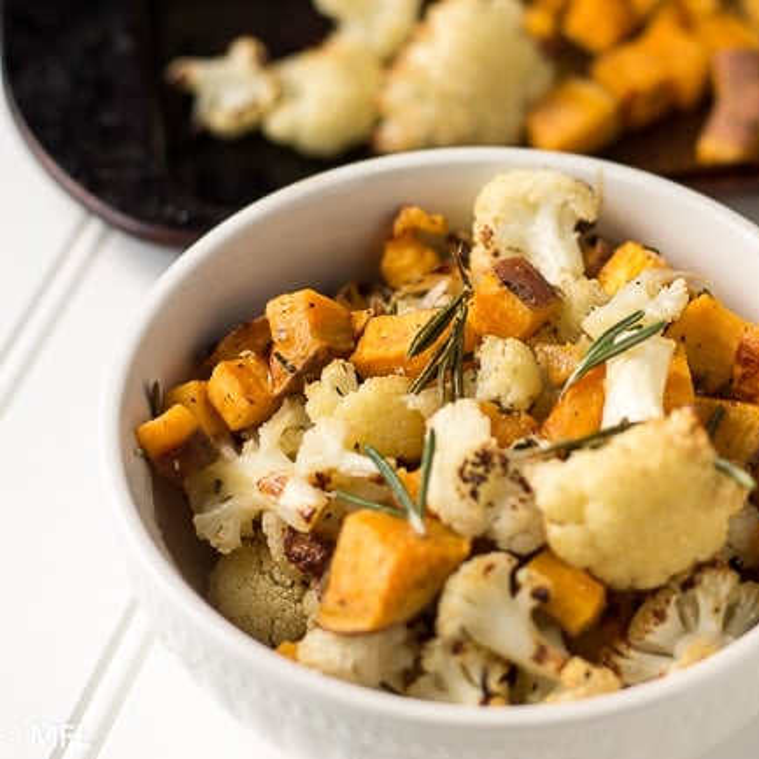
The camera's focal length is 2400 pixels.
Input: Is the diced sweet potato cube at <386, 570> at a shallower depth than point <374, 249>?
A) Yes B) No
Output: A
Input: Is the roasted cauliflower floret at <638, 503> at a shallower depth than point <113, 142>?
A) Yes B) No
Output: A
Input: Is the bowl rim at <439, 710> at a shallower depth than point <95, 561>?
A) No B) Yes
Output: B
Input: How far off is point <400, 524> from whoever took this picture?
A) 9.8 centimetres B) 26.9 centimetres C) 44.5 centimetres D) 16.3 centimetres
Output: C
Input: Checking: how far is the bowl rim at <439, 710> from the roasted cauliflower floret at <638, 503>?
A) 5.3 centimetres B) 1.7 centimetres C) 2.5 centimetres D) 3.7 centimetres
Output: A
